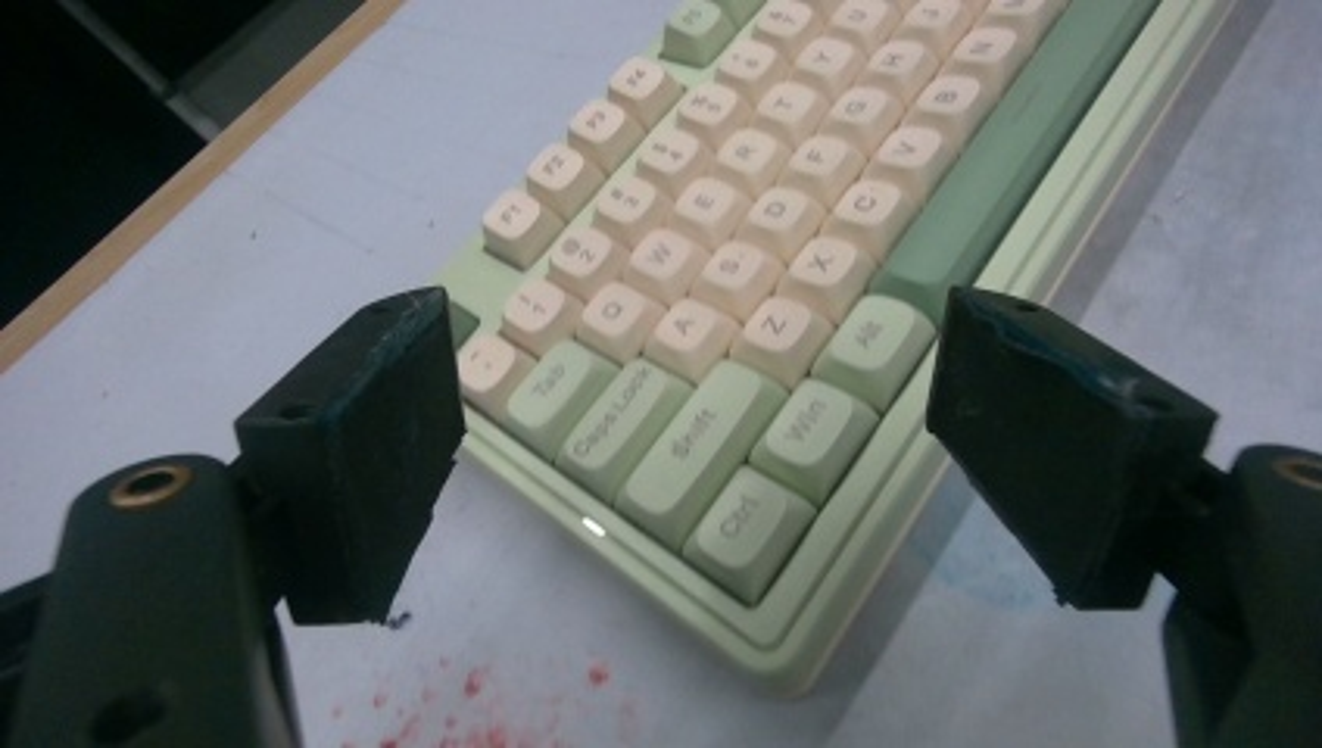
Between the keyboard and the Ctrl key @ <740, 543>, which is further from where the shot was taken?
That would be the keyboard.
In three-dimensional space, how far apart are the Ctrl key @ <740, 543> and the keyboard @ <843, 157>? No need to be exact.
Around 4 inches.
